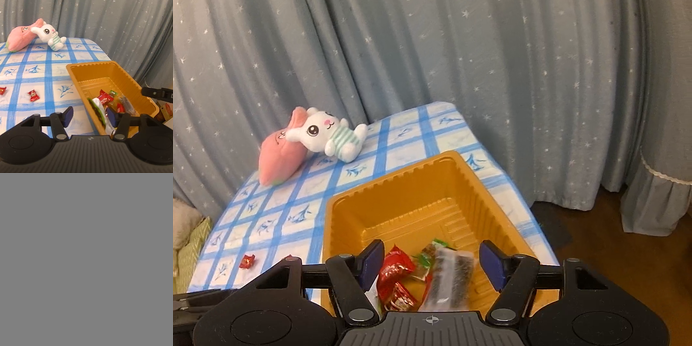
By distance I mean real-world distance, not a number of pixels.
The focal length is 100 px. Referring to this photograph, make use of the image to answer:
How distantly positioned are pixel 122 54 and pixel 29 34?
949 mm

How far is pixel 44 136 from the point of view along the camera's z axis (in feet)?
0.192

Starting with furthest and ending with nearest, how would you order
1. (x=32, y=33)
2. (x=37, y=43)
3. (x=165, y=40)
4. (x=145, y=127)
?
(x=165, y=40) > (x=37, y=43) > (x=32, y=33) > (x=145, y=127)

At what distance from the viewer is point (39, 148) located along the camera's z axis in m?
0.046

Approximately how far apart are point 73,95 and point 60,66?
0.152 meters

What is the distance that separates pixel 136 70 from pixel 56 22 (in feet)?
3.301

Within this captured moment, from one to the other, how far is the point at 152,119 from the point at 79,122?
205 mm

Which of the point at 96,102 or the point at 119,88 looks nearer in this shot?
the point at 96,102

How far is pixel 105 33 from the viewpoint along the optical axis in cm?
74.8

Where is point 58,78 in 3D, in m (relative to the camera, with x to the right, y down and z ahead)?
(-0.103, -0.030, 0.351)

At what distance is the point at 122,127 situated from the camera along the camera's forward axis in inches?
2.80

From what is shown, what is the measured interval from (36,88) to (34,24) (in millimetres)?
335

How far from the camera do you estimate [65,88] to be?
328mm

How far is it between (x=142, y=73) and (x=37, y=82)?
52.77 inches

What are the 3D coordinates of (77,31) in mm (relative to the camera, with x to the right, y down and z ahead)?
(-72, -421, 685)

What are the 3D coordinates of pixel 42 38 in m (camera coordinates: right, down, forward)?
(-0.209, -0.222, 0.394)

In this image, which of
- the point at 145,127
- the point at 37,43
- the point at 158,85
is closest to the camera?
the point at 145,127

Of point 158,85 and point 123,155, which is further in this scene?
point 158,85

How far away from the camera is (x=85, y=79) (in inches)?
14.36

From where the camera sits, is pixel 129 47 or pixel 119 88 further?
pixel 129 47

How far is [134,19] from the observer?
718 mm

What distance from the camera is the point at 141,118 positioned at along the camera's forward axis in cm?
8.3

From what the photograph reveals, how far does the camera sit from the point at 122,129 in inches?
2.69
